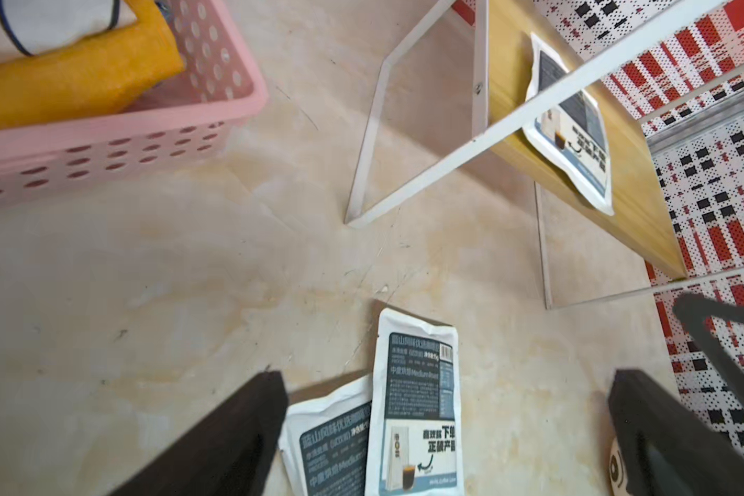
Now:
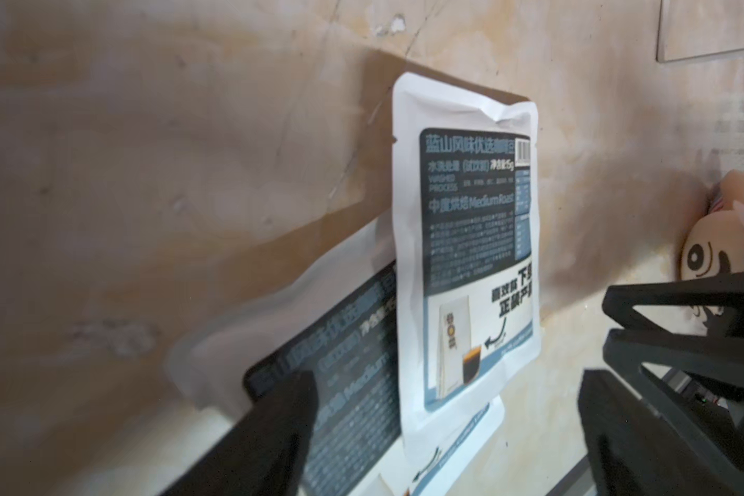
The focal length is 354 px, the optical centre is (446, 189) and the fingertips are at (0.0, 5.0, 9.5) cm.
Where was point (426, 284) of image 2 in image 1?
[386, 412]
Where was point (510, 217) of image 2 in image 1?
[436, 388]
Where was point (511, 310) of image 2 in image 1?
[437, 452]
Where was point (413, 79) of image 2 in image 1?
[388, 311]
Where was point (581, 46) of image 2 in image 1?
[487, 299]
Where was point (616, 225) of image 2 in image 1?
[529, 422]
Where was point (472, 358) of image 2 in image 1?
[409, 472]
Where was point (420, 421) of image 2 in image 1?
out of view
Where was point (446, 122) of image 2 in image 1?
[402, 331]
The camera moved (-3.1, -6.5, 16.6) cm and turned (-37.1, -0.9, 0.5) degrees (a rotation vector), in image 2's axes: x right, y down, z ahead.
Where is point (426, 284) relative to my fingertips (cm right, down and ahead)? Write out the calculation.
In image 1: (386, 412)
Lens distortion: small, but non-square pixels can throw off triangulation
Depth ≈ 12.6 cm
Right of the camera ≈ -0.7 cm
Down from the camera ≈ 3.2 cm
Offset = (right, down, depth) - fingertips = (-0.7, 3.2, 12.6) - (0.0, 5.0, 9.5) = (-0.7, -1.8, 3.1) cm
Between the fingers? no
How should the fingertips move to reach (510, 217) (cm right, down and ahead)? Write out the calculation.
In image 1: (436, 388)
Lens distortion: small, but non-square pixels can throw off triangulation
Depth ≈ 15.6 cm
Right of the camera = (x - centre x) × depth / focal length = (510 - 446) × 15.6 / 354 = 2.8 cm
Down from the camera = (y - centre y) × depth / focal length = (217 - 189) × 15.6 / 354 = 1.2 cm
Offset = (right, down, depth) - fingertips = (2.8, 1.2, 15.6) - (0.0, 5.0, 9.5) = (2.8, -3.8, 6.1) cm
Between the fingers? no
